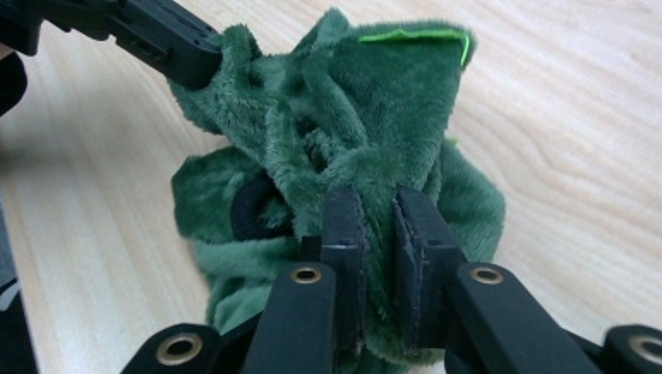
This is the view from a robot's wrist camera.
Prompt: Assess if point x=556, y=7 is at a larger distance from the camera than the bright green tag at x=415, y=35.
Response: yes

